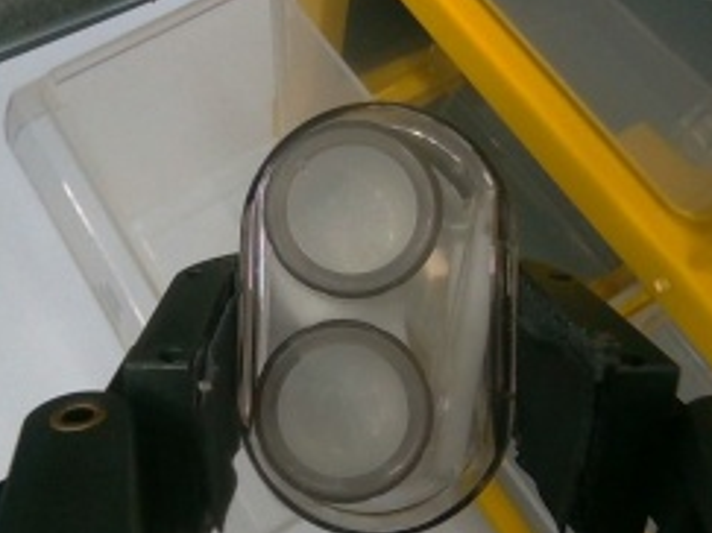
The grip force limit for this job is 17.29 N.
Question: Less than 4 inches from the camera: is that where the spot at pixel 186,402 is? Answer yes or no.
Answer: yes

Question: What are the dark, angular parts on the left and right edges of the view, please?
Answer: The gripper's jaws

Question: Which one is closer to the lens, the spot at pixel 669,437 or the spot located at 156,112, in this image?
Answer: the spot at pixel 669,437

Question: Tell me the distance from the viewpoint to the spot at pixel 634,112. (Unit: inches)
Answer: ~5.1 inches

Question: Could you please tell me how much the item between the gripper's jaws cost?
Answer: The photo can't show what it cost, so I can't tell.

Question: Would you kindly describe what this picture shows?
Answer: A gripper with black jaws holds a clear, rounded oblong object with two round, ringed circles on it, above a clear plastic container and a yellow-framed item on a white surface.

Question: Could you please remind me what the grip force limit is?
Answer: 17.29 N

